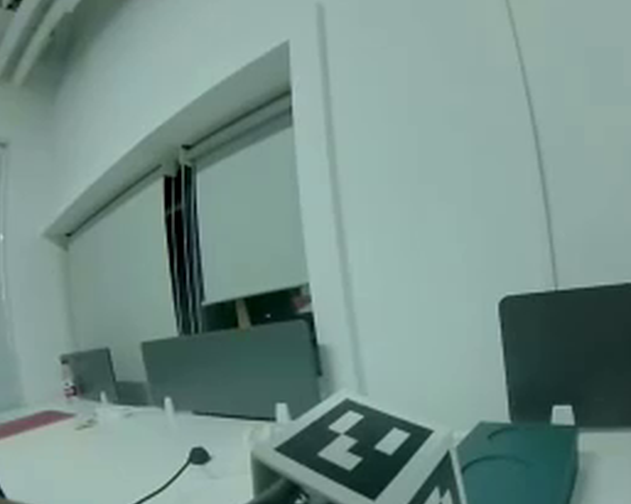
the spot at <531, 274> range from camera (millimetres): 631
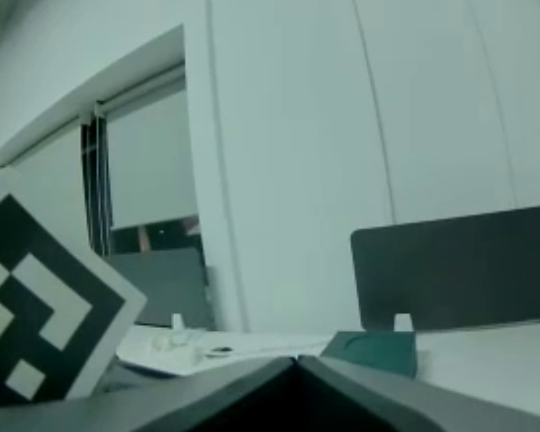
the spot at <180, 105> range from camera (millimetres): 1189
